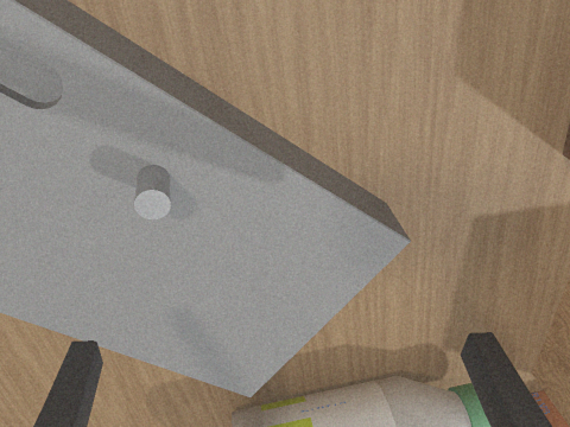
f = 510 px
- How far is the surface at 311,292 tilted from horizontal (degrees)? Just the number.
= 0
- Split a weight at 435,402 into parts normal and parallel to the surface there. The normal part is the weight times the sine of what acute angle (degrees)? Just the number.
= 3
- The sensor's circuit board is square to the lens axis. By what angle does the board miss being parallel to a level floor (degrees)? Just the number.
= 36
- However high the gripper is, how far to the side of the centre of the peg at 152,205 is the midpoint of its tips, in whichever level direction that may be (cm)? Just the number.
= 4
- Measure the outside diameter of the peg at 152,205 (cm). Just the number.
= 1
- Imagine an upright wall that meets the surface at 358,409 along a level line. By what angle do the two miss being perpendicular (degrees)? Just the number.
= 89
